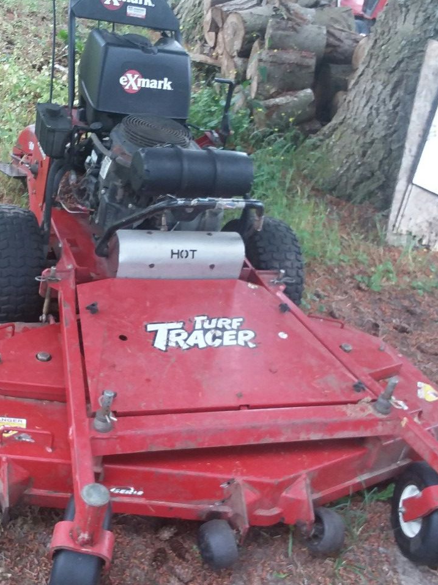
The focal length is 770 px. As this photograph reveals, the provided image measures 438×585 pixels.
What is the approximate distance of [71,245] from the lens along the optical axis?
11.8 feet

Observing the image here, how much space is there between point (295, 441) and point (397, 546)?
0.55 meters

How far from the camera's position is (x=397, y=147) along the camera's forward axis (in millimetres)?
5231

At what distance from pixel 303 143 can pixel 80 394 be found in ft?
11.8

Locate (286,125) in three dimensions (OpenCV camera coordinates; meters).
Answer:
(0.49, -1.22, 5.69)

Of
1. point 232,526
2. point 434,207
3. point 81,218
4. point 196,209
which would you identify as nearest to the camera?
point 232,526

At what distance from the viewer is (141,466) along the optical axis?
2.52 metres

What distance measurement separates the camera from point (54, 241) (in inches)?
142

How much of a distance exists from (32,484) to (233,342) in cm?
94

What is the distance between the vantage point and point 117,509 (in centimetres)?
251

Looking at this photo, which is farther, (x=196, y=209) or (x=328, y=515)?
(x=196, y=209)

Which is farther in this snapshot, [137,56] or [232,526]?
[137,56]

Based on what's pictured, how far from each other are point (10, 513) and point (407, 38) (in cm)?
394

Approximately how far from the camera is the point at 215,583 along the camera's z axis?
8.54 ft

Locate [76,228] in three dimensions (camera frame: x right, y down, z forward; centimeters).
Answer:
(-71, -31, 377)

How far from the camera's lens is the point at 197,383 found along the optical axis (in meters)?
2.76

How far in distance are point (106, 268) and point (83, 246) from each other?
0.31 metres

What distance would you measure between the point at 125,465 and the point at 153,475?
0.10 m

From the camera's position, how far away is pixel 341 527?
8.84ft

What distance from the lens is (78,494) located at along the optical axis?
224 cm

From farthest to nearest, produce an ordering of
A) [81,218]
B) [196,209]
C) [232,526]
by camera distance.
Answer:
[81,218], [196,209], [232,526]

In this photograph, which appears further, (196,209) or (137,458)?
(196,209)

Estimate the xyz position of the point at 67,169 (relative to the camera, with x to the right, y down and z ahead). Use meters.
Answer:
(-0.74, -0.60, 3.70)
